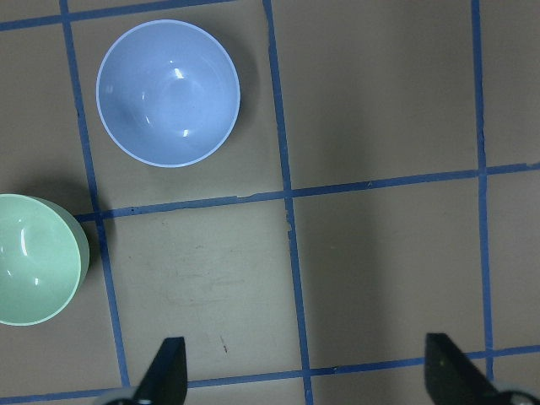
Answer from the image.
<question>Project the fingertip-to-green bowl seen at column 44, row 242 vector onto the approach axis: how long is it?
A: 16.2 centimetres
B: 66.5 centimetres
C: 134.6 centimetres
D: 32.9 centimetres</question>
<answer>D: 32.9 centimetres</answer>
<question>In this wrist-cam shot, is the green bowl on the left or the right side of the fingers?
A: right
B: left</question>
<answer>B: left</answer>
